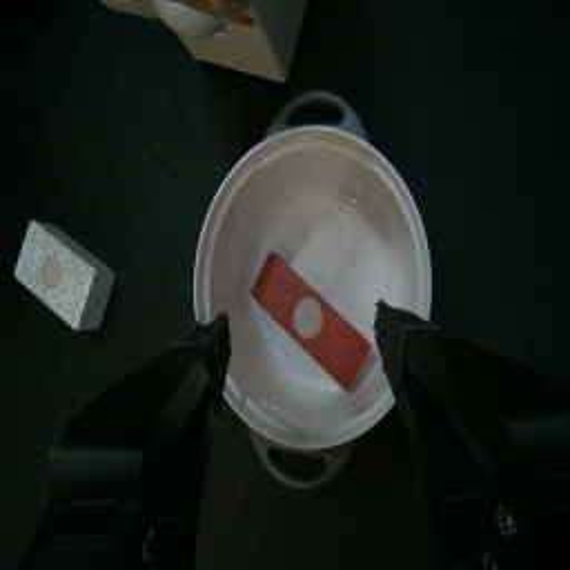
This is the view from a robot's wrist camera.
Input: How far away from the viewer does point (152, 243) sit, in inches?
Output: The camera is 9.2 in from point (152, 243).
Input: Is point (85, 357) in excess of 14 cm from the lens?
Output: Yes.
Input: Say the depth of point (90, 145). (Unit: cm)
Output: Somewhere near 25.7 cm.
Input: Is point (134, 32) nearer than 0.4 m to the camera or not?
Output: Yes.
